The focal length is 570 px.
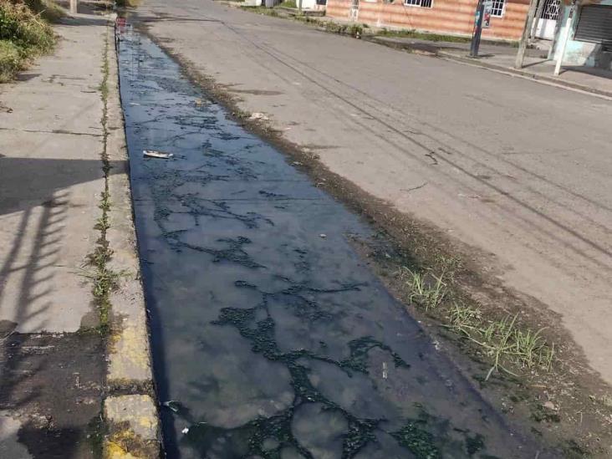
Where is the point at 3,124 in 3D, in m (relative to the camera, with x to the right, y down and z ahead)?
(-3.66, -1.27, 6.91)

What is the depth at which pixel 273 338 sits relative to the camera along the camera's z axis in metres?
3.59

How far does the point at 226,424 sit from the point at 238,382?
333 millimetres

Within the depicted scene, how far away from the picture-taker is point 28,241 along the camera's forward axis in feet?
13.3

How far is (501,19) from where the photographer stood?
39.6 m

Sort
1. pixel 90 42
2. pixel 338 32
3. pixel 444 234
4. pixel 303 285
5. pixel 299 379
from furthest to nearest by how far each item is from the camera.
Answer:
pixel 338 32
pixel 90 42
pixel 444 234
pixel 303 285
pixel 299 379

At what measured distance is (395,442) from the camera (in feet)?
9.35

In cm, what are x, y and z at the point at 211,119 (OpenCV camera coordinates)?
(-147, -170, 884)

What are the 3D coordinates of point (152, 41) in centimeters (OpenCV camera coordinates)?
(-513, -629, 1906)

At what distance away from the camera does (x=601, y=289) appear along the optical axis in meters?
4.48

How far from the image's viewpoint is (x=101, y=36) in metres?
17.2

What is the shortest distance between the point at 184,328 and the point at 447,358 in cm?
165

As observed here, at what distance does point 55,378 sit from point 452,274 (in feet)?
9.84

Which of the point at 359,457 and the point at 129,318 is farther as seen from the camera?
the point at 129,318

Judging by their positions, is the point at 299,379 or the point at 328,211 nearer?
the point at 299,379

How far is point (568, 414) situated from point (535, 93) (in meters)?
14.3

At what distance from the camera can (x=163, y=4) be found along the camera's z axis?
43.4m

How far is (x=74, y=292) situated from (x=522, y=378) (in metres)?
2.73

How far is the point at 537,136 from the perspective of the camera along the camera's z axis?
972cm

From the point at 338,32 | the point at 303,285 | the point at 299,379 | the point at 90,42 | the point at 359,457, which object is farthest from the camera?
the point at 338,32

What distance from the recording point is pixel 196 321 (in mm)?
3695

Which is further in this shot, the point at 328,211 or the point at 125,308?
the point at 328,211

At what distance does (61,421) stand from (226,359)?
1.03m
